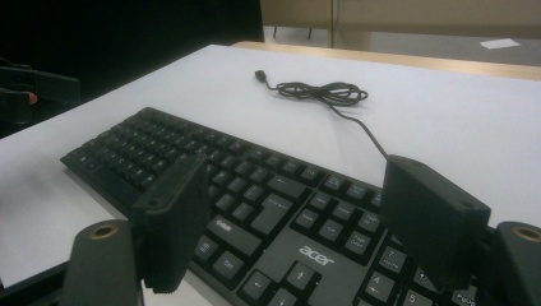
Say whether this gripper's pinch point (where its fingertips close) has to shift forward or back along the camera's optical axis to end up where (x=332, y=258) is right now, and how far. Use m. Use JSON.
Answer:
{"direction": "forward", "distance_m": 0.064}

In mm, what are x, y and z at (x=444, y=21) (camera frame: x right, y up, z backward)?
(746, 564, -1175)

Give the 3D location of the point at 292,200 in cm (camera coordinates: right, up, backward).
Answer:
(1.8, -3.7, -21.6)

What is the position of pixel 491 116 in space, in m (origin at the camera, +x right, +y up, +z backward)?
(0.233, 0.038, -0.289)

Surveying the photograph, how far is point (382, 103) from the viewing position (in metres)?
0.341

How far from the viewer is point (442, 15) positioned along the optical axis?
1174 mm

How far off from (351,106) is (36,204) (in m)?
0.370

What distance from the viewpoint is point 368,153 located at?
274 mm

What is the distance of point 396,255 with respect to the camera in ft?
0.548

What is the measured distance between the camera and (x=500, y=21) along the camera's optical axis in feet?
3.414

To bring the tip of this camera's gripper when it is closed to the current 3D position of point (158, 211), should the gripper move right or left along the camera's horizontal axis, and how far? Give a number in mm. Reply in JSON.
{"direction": "left", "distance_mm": 36}

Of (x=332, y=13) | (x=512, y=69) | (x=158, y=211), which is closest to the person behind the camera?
(x=158, y=211)

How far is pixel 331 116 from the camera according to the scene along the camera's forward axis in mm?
337

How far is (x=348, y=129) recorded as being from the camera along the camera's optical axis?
1.021ft

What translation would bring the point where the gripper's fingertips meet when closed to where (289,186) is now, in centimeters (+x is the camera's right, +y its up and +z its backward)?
(0.6, -2.1, -11.2)

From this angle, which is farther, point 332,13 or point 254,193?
point 332,13

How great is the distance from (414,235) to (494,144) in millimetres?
241

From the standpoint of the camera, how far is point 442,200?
7.2 cm

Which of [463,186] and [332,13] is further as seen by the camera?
[332,13]

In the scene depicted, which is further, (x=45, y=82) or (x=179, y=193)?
(x=45, y=82)

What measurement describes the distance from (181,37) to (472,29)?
113.9cm

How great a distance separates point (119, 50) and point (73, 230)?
1.806ft

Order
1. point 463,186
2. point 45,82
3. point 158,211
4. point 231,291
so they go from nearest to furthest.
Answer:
point 158,211 < point 231,291 < point 463,186 < point 45,82

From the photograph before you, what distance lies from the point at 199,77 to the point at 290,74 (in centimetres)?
17.0

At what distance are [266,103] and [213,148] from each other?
0.133 metres

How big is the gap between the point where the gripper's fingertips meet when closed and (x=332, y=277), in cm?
9.2

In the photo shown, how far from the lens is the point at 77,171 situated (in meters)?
0.301
